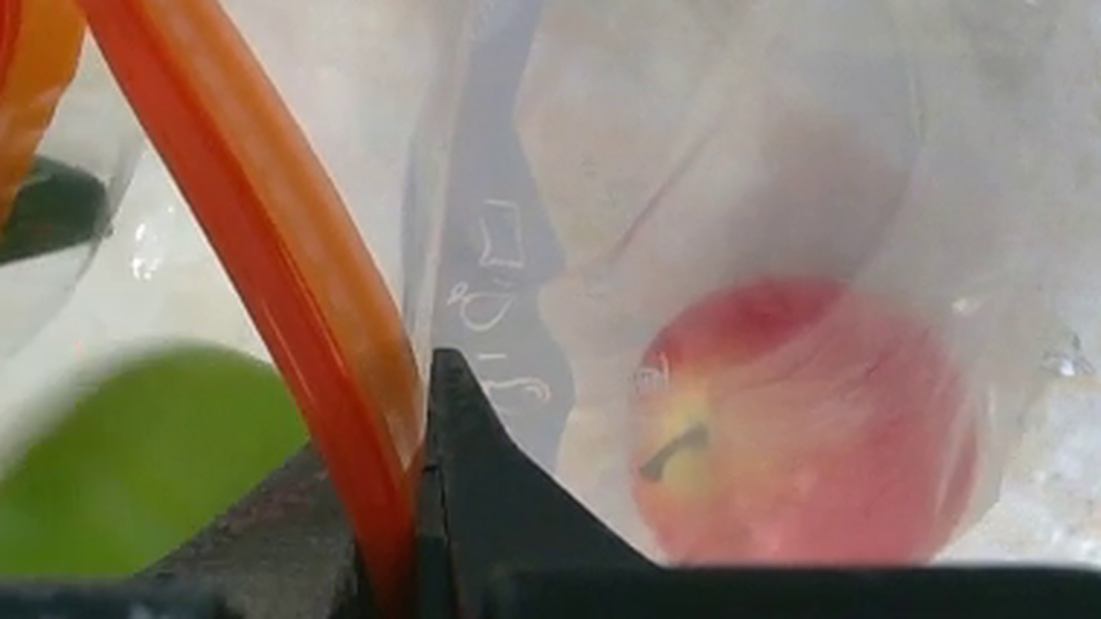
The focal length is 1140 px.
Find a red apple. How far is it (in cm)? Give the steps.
Pixel: (806, 434)
Endpoints: (637, 421), (968, 421)
Apparent span = 968 - 637 = 331 px
Real span ~ 8.9 cm
Distance from the camera = focal length * real span / apparent span = 1140 * 8.9 / 331 = 30.7 cm
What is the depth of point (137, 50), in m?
0.089
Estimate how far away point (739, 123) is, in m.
0.320
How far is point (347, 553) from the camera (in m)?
0.083
